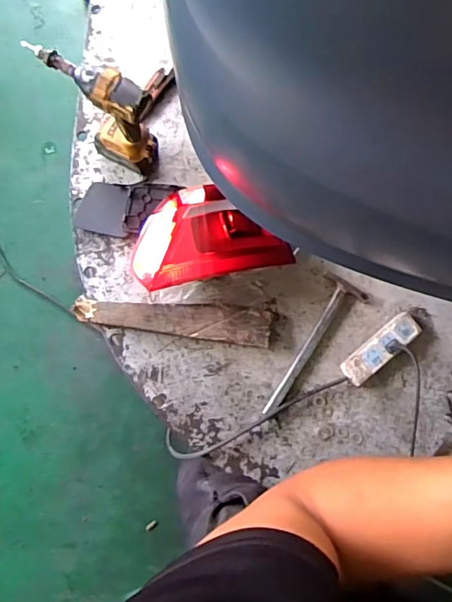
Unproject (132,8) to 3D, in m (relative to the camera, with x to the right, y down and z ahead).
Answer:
(-0.205, -0.640, 1.056)

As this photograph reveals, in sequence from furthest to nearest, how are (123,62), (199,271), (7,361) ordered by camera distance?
(7,361) → (123,62) → (199,271)

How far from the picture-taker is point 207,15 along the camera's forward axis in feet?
1.196

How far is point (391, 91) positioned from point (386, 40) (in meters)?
0.038

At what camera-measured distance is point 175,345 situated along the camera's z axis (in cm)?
94.6

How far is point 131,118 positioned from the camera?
78.4 cm

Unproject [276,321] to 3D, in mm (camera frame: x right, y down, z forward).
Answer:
(101, 42, 963)

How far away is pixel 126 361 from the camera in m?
0.937

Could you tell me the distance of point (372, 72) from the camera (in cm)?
30.3

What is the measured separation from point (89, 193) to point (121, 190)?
0.066m

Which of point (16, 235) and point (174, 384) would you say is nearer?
point (174, 384)

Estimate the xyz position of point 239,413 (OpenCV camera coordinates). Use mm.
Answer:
(25, 218, 933)

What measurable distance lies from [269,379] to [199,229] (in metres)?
0.322

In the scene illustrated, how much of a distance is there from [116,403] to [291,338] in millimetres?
736

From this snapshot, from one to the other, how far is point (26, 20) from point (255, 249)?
49.25 inches

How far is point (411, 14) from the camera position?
0.265 metres

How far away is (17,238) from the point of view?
1477 millimetres

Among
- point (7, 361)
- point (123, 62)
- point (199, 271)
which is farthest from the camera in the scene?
point (7, 361)

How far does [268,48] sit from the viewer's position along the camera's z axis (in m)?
0.334

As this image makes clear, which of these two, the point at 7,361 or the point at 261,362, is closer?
the point at 261,362

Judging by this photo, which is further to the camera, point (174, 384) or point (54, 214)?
point (54, 214)

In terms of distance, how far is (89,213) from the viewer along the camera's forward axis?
96.9cm

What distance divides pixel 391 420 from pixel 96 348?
0.845m
